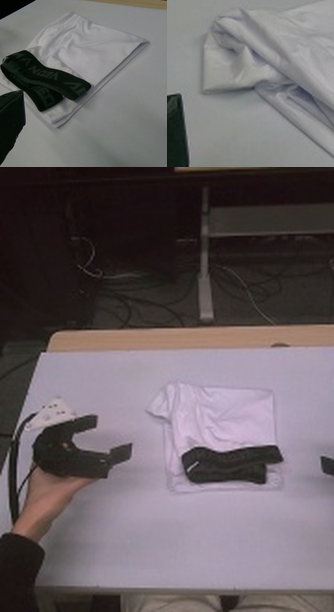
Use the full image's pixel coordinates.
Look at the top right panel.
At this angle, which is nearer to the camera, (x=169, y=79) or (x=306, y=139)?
(x=306, y=139)

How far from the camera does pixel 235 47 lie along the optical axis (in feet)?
0.948

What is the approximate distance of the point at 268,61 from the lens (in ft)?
0.890

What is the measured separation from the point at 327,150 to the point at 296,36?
11.1 centimetres

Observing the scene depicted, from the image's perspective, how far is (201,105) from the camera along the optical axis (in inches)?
9.84

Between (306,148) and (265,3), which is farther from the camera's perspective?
(265,3)

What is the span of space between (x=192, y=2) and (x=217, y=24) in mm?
78

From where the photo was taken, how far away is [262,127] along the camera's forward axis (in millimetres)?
236

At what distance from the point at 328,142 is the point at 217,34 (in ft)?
0.465

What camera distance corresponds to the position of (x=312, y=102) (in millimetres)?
254

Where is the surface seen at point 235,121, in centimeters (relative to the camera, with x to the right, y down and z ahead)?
(-1.0, 2.8, 23.9)

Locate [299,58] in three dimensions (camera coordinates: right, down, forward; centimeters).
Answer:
(4.0, -2.0, 25.9)

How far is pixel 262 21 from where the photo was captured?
0.291 meters

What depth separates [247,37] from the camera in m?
0.283

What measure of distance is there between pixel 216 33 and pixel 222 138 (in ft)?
0.363

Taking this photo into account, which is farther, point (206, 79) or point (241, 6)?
point (241, 6)

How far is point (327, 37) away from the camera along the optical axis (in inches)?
12.66
